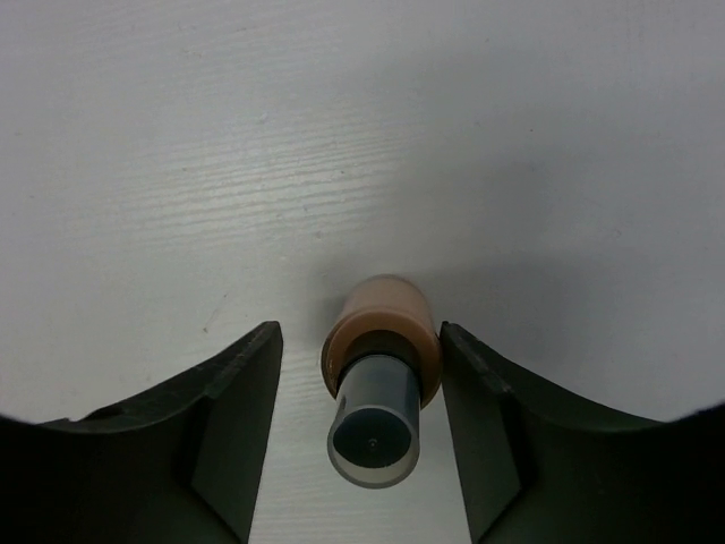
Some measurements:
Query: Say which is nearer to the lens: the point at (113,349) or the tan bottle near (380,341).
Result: Should be the tan bottle near (380,341).
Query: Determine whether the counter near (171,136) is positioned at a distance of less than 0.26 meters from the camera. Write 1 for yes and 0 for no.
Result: 1
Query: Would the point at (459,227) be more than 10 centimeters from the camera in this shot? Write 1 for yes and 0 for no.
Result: 1
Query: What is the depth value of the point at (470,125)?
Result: Somewhere near 16.5 centimeters.
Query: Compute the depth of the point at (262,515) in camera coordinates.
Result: The point at (262,515) sits about 20.2 centimeters away.
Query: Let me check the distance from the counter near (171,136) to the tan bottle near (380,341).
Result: About 12.2 centimeters.
